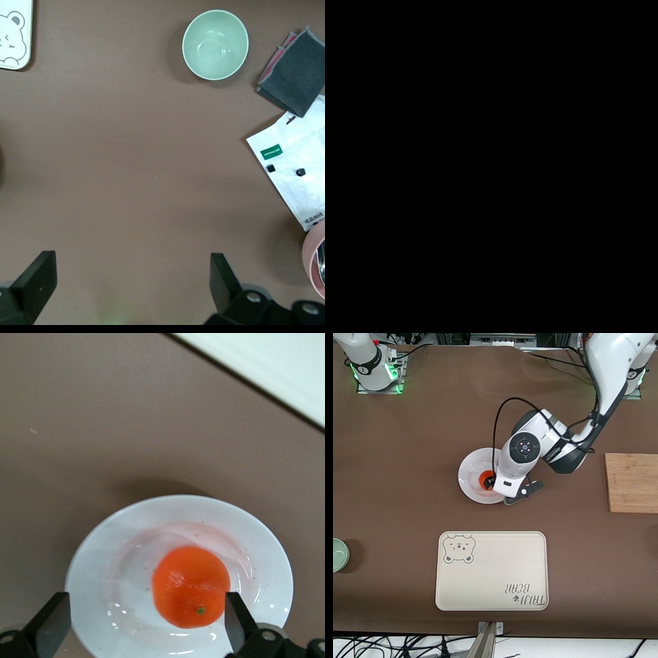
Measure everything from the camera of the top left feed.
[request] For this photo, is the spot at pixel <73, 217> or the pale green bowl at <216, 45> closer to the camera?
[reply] I'd say the pale green bowl at <216, 45>.
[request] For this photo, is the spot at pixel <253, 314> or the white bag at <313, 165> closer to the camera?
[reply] I'd say the spot at pixel <253, 314>.
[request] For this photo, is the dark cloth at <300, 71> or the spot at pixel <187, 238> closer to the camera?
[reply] I'd say the dark cloth at <300, 71>.
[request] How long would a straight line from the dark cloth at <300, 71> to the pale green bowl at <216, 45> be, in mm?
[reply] They're about 177 millimeters apart.
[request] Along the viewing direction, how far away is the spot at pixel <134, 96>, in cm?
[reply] It's roughly 54.8 centimeters from the lens.
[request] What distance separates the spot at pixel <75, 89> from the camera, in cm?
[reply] I'd say 54.2 centimeters.
